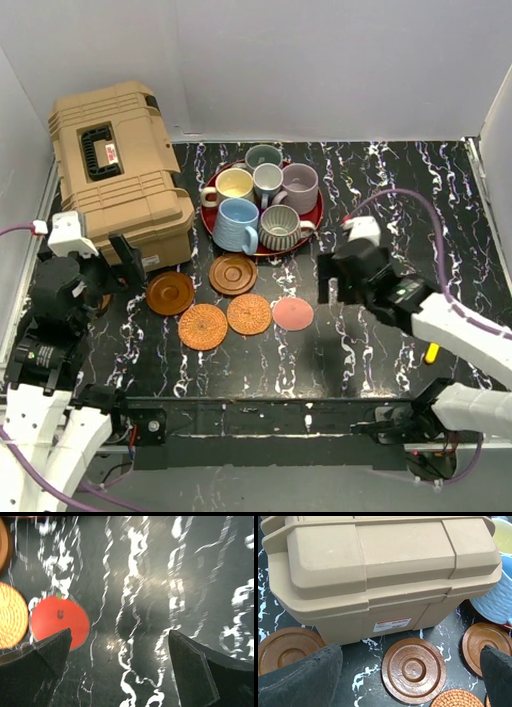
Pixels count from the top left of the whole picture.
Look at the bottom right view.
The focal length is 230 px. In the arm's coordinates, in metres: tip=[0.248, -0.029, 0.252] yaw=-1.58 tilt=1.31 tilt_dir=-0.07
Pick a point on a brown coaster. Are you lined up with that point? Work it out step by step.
Brown coaster: pixel (413, 670)
Where the gripper would land if it went straight down: (376, 693)
Gap right in the picture ~ 0.059 m
Gap up in the picture ~ 0.039 m
Picture right, in the arm's axes = (cos(yaw), sin(yaw)) = (cos(-1.58), sin(-1.58)) = (-0.009, -1.000)
Picture up, in the arm's axes = (-sin(yaw), cos(yaw)) = (1.000, -0.009)
Move = gap right * picture right + gap up * picture up = 0.059 * (-0.009, -1.000) + 0.039 * (1.000, -0.009) = (0.038, -0.059) m
Goal = tip + move = (0.248, -0.029) + (0.038, -0.059) = (0.286, -0.088) m
Distance to move = sqrt(0.038**2 + (-0.059)**2) = 0.070 m
Lined up (within 0.02 m)? 0.070 >= 0.02, so no
